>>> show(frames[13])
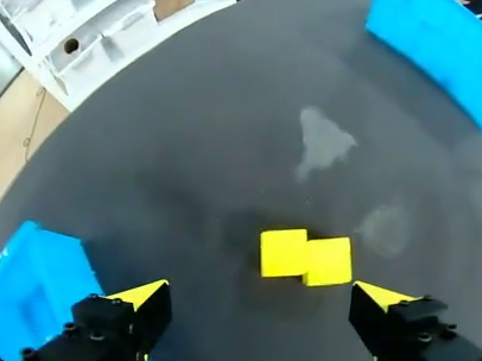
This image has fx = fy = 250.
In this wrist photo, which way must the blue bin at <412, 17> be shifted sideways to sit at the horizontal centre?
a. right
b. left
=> b. left
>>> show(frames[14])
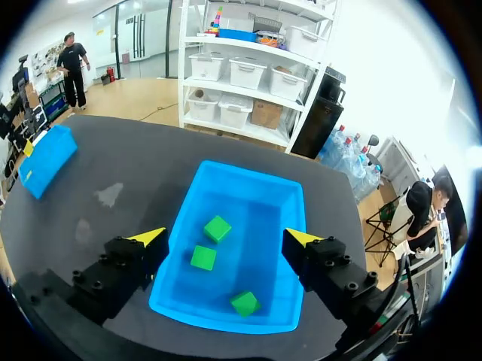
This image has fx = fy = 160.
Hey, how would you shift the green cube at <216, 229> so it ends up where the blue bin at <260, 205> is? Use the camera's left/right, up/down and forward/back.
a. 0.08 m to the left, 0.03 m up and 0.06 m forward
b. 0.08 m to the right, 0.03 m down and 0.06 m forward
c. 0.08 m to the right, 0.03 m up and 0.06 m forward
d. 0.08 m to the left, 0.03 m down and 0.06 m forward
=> c. 0.08 m to the right, 0.03 m up and 0.06 m forward
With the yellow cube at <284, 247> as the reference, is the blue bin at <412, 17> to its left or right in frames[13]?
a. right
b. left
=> a. right
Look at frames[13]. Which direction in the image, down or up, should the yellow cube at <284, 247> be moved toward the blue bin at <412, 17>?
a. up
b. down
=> a. up
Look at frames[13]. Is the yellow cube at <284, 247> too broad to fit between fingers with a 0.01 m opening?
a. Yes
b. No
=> a. Yes
